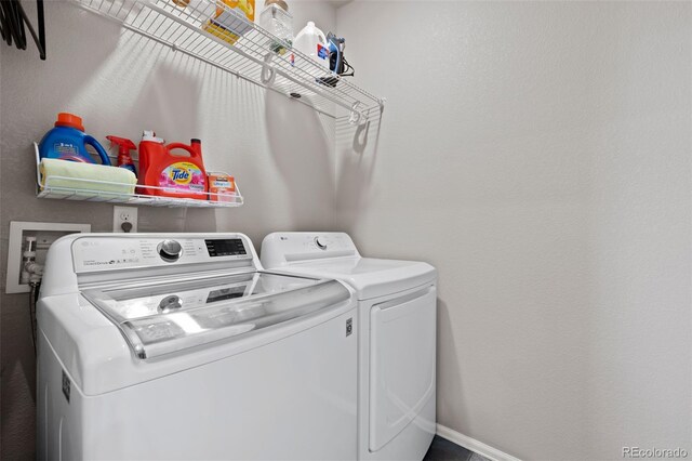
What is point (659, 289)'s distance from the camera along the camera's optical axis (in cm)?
119

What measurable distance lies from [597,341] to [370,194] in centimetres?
134

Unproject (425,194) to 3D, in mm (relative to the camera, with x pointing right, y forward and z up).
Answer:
(452, 1787, 206)

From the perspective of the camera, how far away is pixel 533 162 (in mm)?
1455

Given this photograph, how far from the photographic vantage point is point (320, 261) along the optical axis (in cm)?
172

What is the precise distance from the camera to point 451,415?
1691 mm

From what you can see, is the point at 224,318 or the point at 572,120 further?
the point at 572,120

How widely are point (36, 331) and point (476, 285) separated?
5.84ft

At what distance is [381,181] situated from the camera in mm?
1972

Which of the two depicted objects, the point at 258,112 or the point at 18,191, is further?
the point at 258,112

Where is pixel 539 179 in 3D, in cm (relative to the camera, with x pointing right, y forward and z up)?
(89, 144, 24)

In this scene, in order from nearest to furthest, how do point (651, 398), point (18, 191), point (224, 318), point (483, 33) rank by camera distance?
1. point (224, 318)
2. point (18, 191)
3. point (651, 398)
4. point (483, 33)

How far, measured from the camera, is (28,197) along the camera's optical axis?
40.3 inches

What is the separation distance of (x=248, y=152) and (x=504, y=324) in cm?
156

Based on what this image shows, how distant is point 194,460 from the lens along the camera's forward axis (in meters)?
0.64

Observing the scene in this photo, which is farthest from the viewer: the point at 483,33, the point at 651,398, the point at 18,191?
the point at 483,33

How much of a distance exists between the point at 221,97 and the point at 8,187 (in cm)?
88

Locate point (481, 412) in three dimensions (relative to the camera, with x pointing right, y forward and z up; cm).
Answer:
(69, 159, -92)

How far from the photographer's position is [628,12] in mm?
1243

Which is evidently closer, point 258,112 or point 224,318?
point 224,318

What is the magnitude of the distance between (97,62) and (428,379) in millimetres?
1937

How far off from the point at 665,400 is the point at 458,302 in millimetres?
814

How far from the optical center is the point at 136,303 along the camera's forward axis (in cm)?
85
